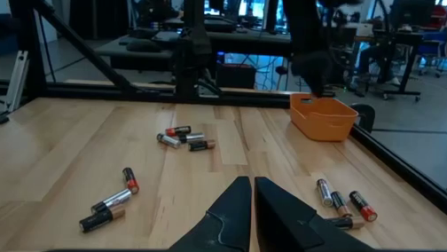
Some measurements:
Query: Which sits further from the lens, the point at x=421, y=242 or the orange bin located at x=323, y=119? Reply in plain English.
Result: Between the orange bin located at x=323, y=119 and the point at x=421, y=242, the object deeper in the scene is the orange bin located at x=323, y=119.
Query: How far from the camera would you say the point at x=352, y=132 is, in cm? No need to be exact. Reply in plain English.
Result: In camera coordinates, the point at x=352, y=132 has a depth of 62 centimeters.
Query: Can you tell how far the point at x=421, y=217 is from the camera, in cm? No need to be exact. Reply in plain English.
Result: The estimated depth of the point at x=421, y=217 from the camera is 37 centimeters.
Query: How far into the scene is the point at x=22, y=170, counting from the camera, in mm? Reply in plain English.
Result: Seen from the camera, the point at x=22, y=170 lies at a depth of 397 millimeters.
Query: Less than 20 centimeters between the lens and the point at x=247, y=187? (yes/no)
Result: yes
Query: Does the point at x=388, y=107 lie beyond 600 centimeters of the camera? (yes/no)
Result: no
